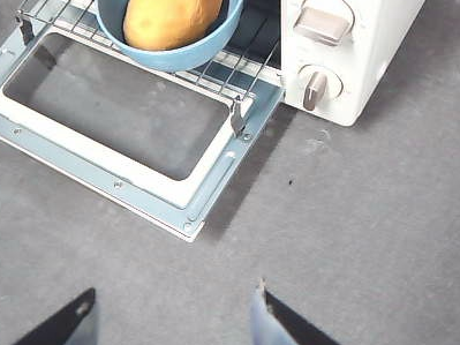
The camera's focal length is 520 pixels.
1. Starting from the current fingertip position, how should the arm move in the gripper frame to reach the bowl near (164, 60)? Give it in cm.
0.9 cm left, 2.8 cm up and 30.2 cm forward, gripper frame.
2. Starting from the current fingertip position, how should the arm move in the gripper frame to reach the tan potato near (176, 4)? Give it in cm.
0.1 cm right, 6.9 cm up and 32.2 cm forward, gripper frame.
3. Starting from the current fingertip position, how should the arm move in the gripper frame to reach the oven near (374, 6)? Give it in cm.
12.4 cm right, 6.8 cm up and 23.2 cm forward, gripper frame.
